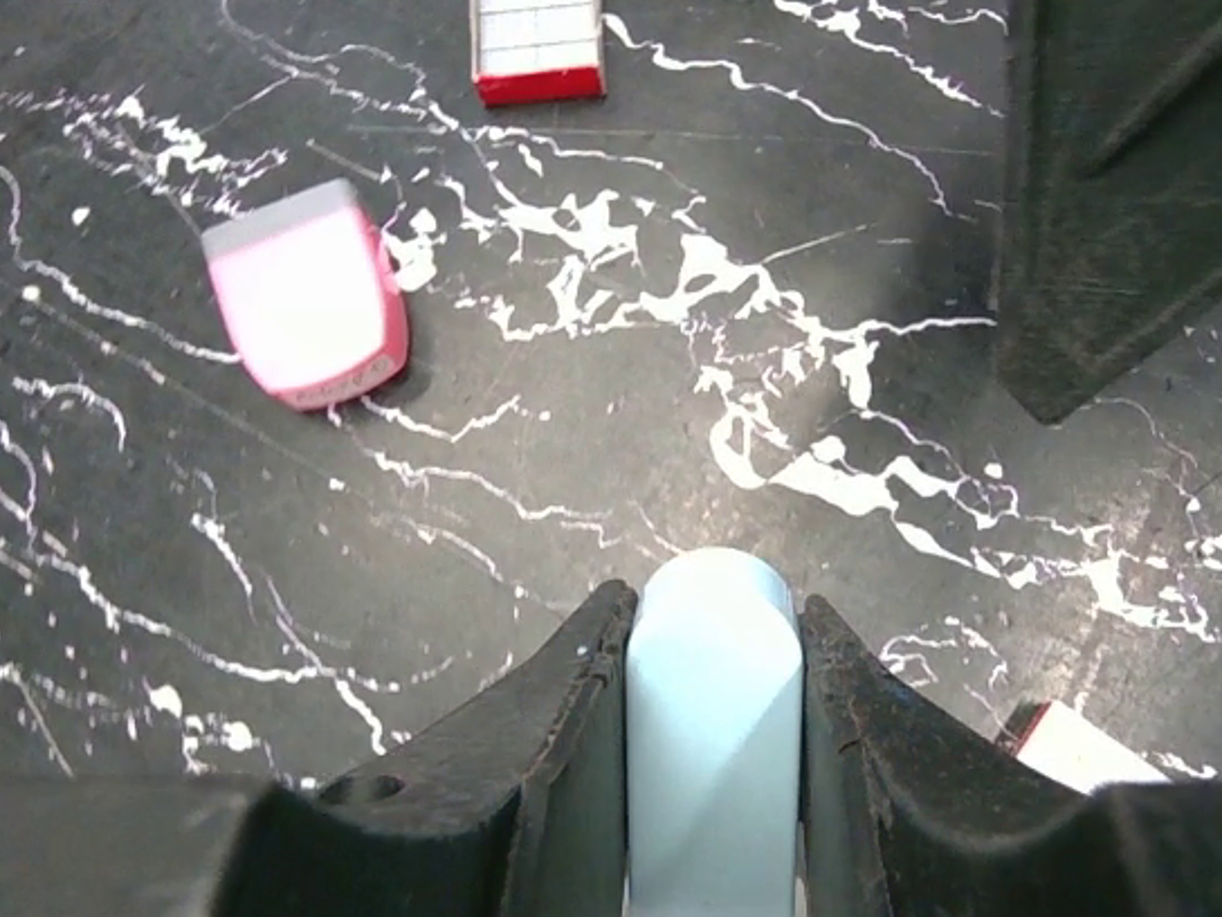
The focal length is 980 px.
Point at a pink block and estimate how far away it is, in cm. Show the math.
Position in the image: (295, 259)
Edges: (273, 205), (346, 399)
Apparent size = sqrt((346 - 273)^2 + (399 - 205)^2) = 207 px
Physical size ≈ 5.5 cm
Distance from the camera = focal length * physical size / apparent size = 980 * 5.5 / 207 = 26.0 cm
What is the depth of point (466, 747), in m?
0.085
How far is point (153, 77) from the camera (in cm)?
29.3
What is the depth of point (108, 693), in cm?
25.1
